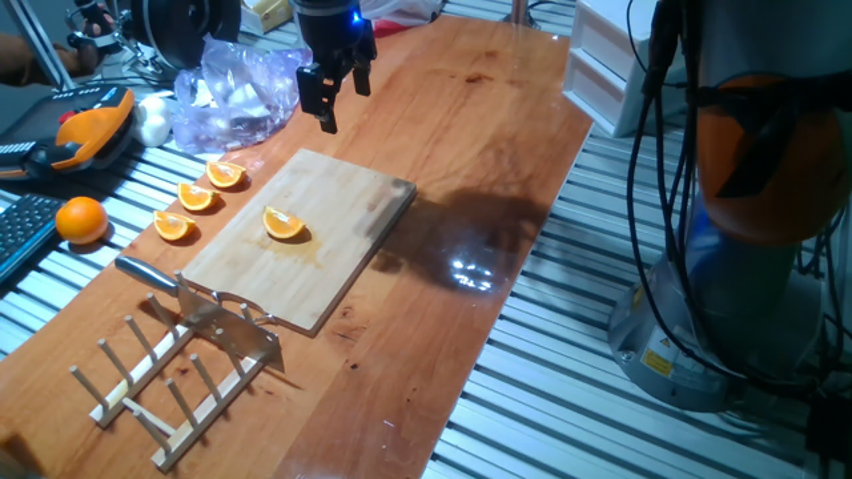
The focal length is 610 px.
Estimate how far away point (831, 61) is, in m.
0.445
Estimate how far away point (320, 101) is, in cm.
75.0
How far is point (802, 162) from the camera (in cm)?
46.8
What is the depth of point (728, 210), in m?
0.511
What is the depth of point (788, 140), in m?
0.466
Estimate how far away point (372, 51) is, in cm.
82.5
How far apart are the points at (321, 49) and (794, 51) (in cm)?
49.2
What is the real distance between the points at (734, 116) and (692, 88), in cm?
4.8
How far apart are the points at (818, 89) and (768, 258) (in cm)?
14.4
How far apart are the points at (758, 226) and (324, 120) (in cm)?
51.4
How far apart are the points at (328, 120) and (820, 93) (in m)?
0.540
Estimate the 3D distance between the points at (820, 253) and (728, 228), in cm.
7.6
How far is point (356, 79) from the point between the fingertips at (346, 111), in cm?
4.9
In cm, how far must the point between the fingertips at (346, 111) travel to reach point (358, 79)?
4.9
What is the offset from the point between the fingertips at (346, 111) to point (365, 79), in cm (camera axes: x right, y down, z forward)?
2.5, -4.4, 0.2
